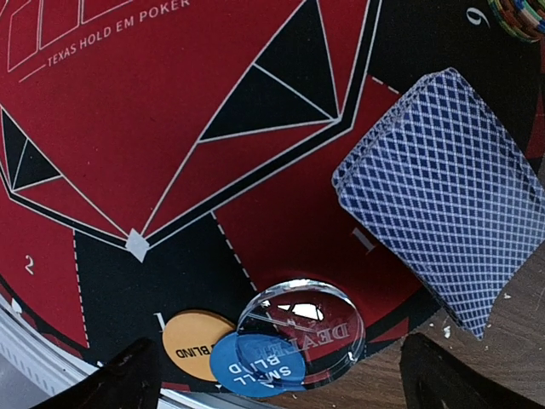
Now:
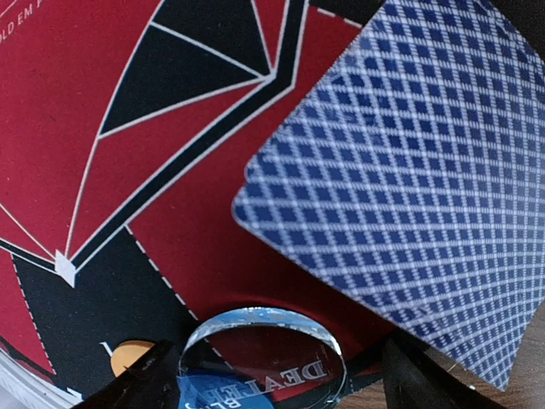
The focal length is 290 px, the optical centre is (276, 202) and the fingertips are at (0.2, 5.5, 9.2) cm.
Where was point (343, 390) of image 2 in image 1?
[361, 351]
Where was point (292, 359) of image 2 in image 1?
[326, 321]
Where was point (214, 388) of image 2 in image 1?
[262, 346]
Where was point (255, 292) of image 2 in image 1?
[304, 269]
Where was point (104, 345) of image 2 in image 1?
[157, 316]
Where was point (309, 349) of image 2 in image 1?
[339, 314]
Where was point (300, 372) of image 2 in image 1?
[330, 332]
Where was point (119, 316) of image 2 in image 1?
[183, 288]
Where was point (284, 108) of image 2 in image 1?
[346, 142]
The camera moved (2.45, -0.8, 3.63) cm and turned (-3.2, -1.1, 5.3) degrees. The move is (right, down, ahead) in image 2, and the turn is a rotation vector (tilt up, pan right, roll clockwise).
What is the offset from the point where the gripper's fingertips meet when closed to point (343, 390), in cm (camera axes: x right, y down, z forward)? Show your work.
In image 1: (361, 351)
Lens distortion: too large to triangulate
Depth by eye ≈ 8.8 cm
Right of the camera ≈ 2.5 cm
Down from the camera ≈ 6.8 cm
Offset = (right, down, depth) - fingertips = (2.5, 6.8, 8.8) - (0.2, 5.5, 9.2) = (2.3, 1.3, -0.4) cm
If I closed now, would that point be between the fingertips? maybe
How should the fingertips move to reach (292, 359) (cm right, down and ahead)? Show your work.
In image 1: (326, 321)
Lens distortion: too large to triangulate
Depth by eye ≈ 8.5 cm
Right of the camera ≈ 0.5 cm
Down from the camera ≈ 5.1 cm
Offset = (right, down, depth) - fingertips = (0.5, 5.1, 8.5) - (0.2, 5.5, 9.2) = (0.3, -0.4, -0.7) cm
If I closed now, would that point be between the fingertips? yes
